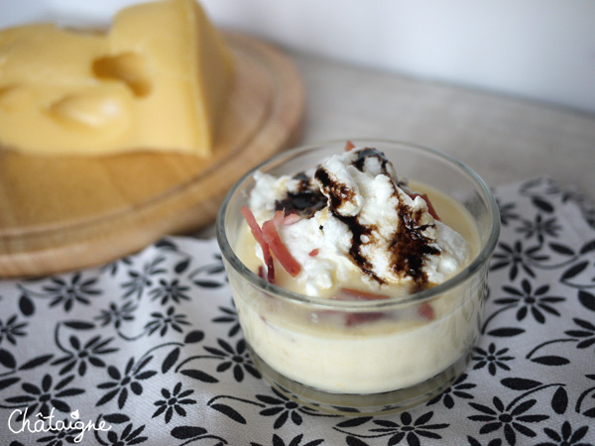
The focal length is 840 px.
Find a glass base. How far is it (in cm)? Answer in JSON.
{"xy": [361, 399], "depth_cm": 27.4}
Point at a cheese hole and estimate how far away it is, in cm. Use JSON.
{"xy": [92, 110], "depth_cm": 40.6}
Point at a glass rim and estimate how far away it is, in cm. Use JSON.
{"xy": [360, 304], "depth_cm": 24.3}
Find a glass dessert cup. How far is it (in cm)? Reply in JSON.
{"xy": [365, 330], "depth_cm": 25.2}
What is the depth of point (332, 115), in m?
0.45
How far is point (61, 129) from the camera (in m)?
0.41
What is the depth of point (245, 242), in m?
0.29
